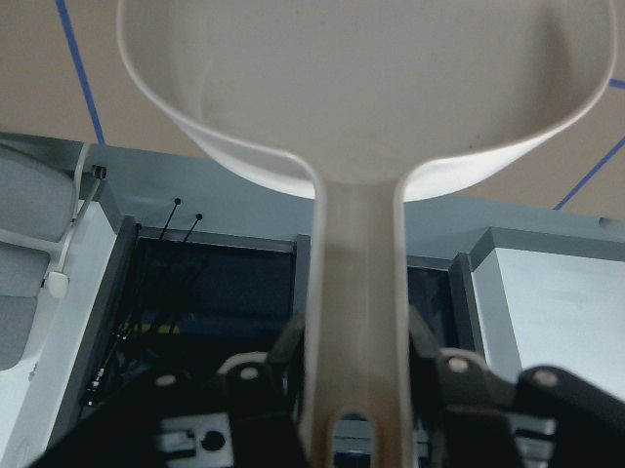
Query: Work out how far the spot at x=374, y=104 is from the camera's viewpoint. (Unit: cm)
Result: 22.1cm
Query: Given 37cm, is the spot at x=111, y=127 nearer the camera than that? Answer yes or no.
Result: No
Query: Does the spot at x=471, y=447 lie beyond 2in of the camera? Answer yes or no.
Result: Yes
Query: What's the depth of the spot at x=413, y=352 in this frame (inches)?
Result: 4.8in
